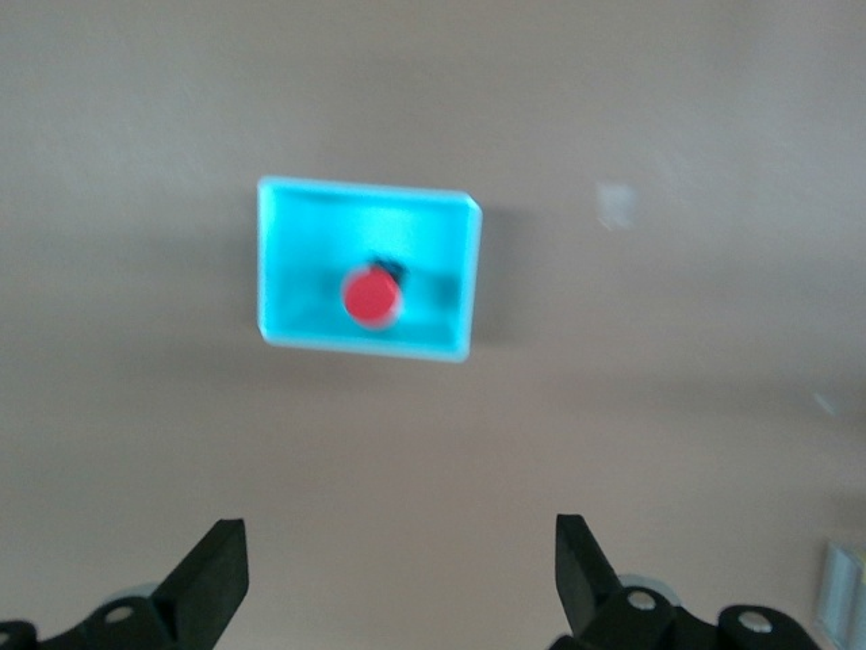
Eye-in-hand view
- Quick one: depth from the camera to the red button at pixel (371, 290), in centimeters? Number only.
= 34.7
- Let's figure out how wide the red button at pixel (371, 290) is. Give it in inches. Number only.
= 1.5
